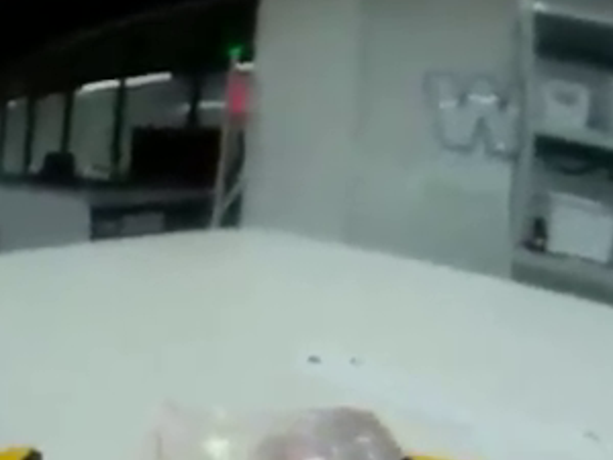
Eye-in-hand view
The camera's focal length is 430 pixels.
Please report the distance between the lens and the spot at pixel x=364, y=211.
Approximately 2.71 metres

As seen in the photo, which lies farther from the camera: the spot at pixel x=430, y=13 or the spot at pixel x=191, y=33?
The spot at pixel x=191, y=33

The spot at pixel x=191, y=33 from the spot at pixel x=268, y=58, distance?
Approximately 1.13 metres

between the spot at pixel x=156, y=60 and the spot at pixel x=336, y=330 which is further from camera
The spot at pixel x=156, y=60

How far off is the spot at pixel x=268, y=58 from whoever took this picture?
Approximately 2.64 metres

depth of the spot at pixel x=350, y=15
Approximately 2.44 metres

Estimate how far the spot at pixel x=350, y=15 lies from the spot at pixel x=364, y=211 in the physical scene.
Approximately 1.22 metres

